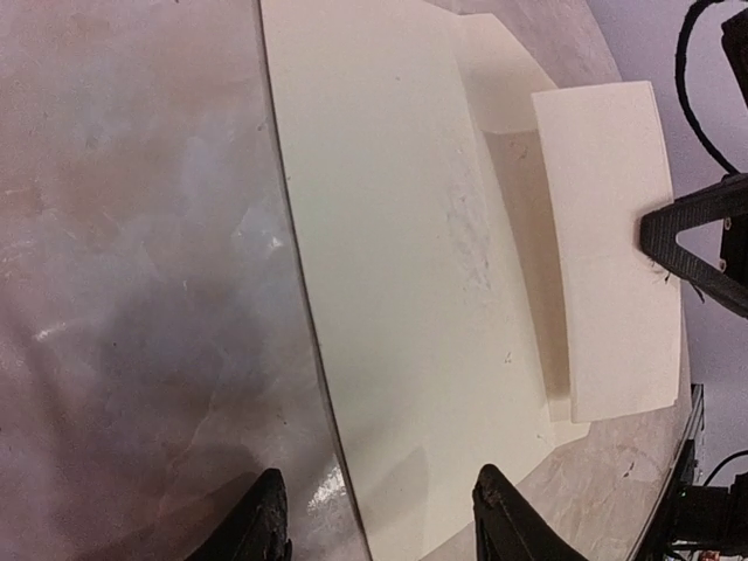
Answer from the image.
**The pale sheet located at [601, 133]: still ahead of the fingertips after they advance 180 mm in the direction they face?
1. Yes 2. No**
2

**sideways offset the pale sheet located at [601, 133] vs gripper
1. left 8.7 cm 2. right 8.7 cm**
2

